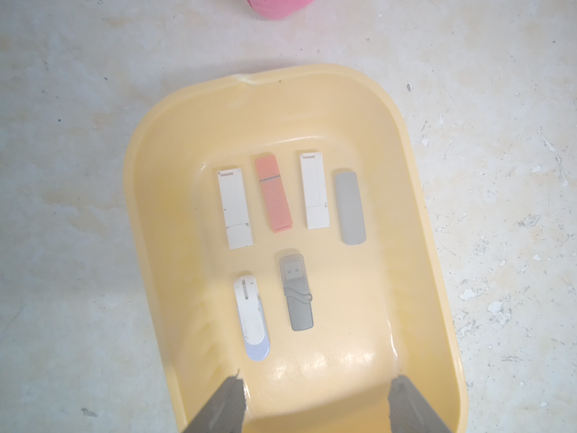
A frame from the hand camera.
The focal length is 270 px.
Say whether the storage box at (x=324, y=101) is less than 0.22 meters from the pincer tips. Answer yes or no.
yes

